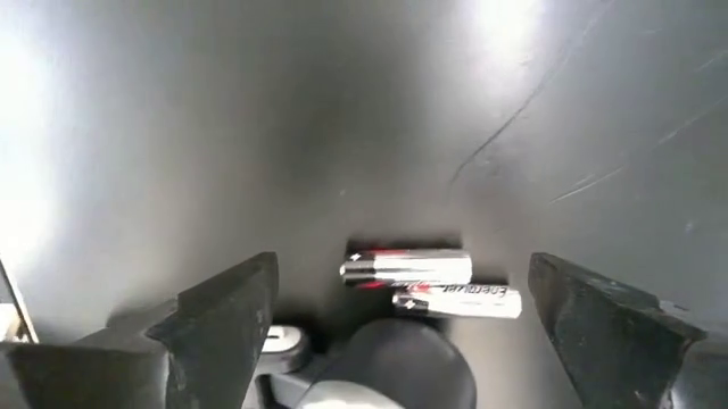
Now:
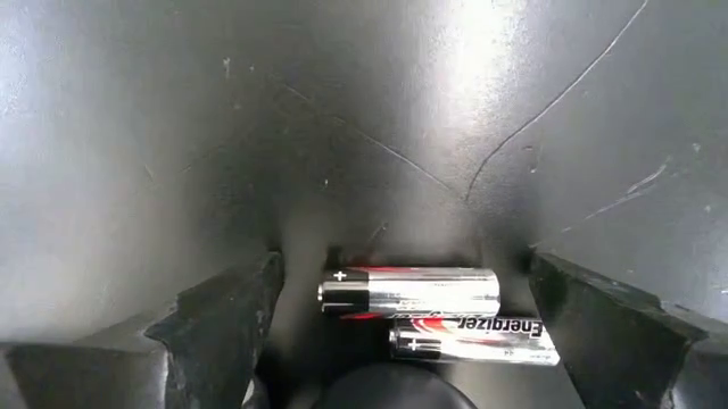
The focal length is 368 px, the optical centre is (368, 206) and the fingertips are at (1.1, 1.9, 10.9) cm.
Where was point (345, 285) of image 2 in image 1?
[358, 264]
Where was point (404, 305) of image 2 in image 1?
[401, 276]
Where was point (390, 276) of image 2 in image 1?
[391, 257]
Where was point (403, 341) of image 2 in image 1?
[402, 302]
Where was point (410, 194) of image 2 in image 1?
[405, 197]
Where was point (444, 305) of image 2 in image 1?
[430, 276]
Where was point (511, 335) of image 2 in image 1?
[482, 297]
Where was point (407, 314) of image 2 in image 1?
[404, 282]
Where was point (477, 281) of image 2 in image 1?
[454, 258]
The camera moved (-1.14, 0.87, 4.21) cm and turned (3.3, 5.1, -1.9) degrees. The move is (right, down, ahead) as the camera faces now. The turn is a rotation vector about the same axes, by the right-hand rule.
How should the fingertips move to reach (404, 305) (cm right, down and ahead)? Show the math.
In image 1: (401, 276)
Lens distortion: small
Without the rotation = (401, 276) rotated by (-3.3, -5.1, 1.9) degrees = (366, 298)
Parallax in x = 366 - 404 = -38 px
Pixels from centre = 366 - 368 = -2 px
Depth = (focal length * move right - pixels from centre * move ahead) / parallax = (368 * (-1.14) - (-2) * 4.21) / (-38) = (-419.52 - (-8.42)) / (-38) = -411.1 / (-38) = 10.8 cm
Right of the camera = (x - centre x) * depth / focal length = (404 - 368) * 10.8 / 368 = 1.1 cm
Down from the camera = (y - centre y) * depth / focal length = (305 - 206) * 10.8 / 368 = 2.9 cm
Offset = (right, down, depth) - fingertips = (1.1, 2.9, 10.8) - (1.1, 1.9, 10.9) = (0.0, 1.0, -0.1) cm
Between the fingers? yes
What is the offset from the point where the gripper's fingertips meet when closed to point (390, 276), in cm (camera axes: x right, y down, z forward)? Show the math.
In image 1: (391, 257)
Lens distortion: small
Without the rotation = (391, 257) rotated by (-3.3, -5.1, 1.9) degrees = (356, 279)
Parallax in x = 356 - 390 = -34 px
Pixels from centre = 356 - 368 = -12 px
Depth = (focal length * move right - pixels from centre * move ahead) / parallax = (368 * (-1.14) - (-12) * 4.21) / (-34) = (-419.52 - (-50.52)) / (-34) = -369 / (-34) = 10.9 cm
Right of the camera = (x - centre x) * depth / focal length = (390 - 368) * 10.9 / 368 = 0.7 cm
Down from the camera = (y - centre y) * depth / focal length = (276 - 206) * 10.9 / 368 = 2.1 cm
Offset = (right, down, depth) - fingertips = (0.7, 2.1, 10.9) - (1.1, 1.9, 10.9) = (-0.4, 0.2, 0.0) cm
Between the fingers? yes
